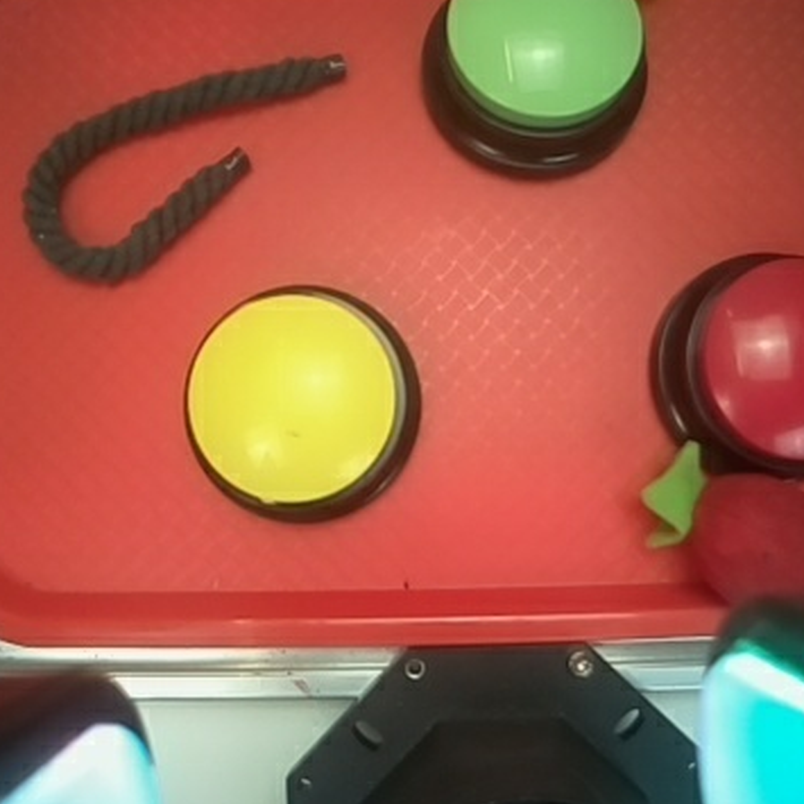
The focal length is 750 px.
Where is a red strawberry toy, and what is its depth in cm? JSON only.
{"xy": [766, 535], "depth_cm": 24.8}
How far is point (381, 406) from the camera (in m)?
0.25
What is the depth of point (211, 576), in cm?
28.1
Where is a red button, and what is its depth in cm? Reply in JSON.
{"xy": [796, 356], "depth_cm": 24.7}
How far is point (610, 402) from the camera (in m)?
0.29
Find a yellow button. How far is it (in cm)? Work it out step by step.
Location: (300, 395)
Endpoints: (302, 288), (302, 519)
Apparent span = 519 − 288 = 231 px
Actual span ≈ 8.0 cm
Distance = focal length × actual span ÷ apparent span = 750 × 8.0 ÷ 231 = 26.0 cm
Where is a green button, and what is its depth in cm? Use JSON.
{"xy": [542, 46], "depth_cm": 25.9}
